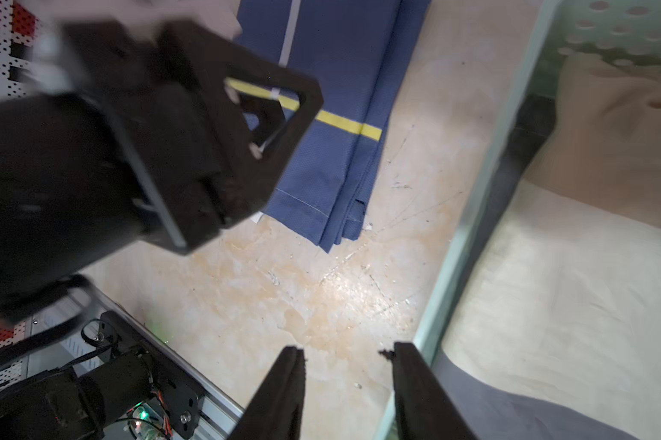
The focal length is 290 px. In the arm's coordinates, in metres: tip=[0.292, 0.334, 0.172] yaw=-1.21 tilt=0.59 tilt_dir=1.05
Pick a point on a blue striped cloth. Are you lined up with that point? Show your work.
Blue striped cloth: at (360, 18)
Going straight down, the gripper lands at: (417, 267)
Error right in the image ~ -0.045 m
Error up in the image ~ 0.194 m
Image right, in the arm's axes = (cos(yaw), sin(yaw)) = (cos(-1.21), sin(-1.21)) = (0.353, -0.936)
Image up, in the arm's axes = (-sin(yaw), cos(yaw)) = (0.936, 0.353)
Move = error right * image right + error up * image up = -0.045 * (0.353, -0.936) + 0.194 * (0.936, 0.353) = (0.166, 0.111) m
Target = tip + move = (0.292, 0.334) + (0.166, 0.111) = (0.458, 0.445) m
Length of the move = sqrt(0.166**2 + 0.111**2) = 0.200 m
Lined up (within 0.02 m)? 0.200 >= 0.02, so no
